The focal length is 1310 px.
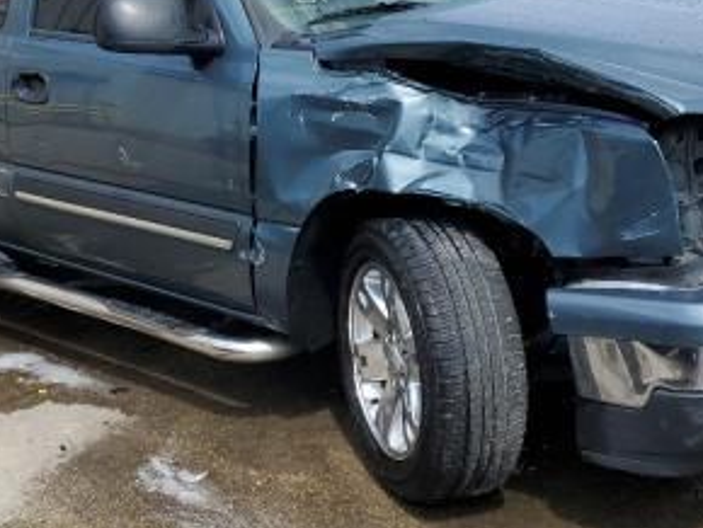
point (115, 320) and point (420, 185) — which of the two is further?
point (115, 320)

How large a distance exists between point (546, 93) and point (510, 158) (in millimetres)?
208

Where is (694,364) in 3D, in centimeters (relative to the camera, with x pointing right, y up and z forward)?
(79, -23, 303)

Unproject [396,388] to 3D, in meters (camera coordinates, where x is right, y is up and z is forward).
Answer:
(0.12, -0.34, 3.64)

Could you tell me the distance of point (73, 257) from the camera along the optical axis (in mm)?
4657

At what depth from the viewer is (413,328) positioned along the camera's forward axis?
340 centimetres

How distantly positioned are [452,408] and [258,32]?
49.8 inches

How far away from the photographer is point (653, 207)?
3052 mm

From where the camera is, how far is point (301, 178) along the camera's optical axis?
3.68 m

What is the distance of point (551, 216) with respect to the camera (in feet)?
10.4

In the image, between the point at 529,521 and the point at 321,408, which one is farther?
the point at 321,408

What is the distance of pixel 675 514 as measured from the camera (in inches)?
145

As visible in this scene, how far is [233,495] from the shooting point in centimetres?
388

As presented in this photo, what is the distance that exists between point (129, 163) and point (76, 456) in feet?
3.11

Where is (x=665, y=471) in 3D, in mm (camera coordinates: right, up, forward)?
(769, -506, 3260)

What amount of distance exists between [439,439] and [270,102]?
1071 mm

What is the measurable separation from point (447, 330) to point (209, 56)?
1.17 metres

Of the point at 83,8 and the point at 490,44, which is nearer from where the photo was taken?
the point at 490,44

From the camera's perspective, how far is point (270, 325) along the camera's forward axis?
398 centimetres

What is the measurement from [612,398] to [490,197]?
57 centimetres

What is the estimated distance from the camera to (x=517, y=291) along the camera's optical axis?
3742 mm
